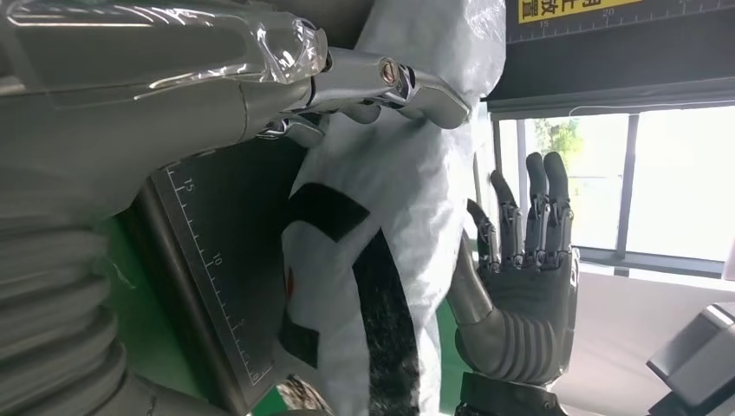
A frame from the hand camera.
What's the depth to the point at (284, 177)?
a: 4.7 in
b: 12.1 in
c: 7.6 in
b
